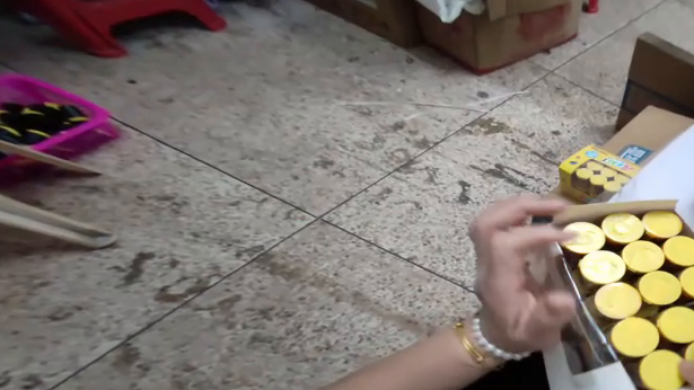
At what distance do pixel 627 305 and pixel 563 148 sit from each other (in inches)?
44.71

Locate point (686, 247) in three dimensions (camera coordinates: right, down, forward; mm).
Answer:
(198, 36, 190)

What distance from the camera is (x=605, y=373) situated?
6.66 inches

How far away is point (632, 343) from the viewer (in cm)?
16.9

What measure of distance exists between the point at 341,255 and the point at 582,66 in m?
1.218

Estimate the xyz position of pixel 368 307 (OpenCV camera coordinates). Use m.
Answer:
(0.003, 0.367, 1.088)

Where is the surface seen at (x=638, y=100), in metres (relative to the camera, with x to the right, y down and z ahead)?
(0.697, -0.418, 0.932)

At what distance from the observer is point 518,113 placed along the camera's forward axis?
1305mm

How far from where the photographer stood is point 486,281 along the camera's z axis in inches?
8.67

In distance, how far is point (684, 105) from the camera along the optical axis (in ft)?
2.647

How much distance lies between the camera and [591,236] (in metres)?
0.224

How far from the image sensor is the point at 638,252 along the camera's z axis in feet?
0.665

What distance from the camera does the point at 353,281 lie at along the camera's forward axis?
44.70 inches

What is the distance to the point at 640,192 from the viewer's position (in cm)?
31.2

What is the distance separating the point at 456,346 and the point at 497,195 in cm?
91.2
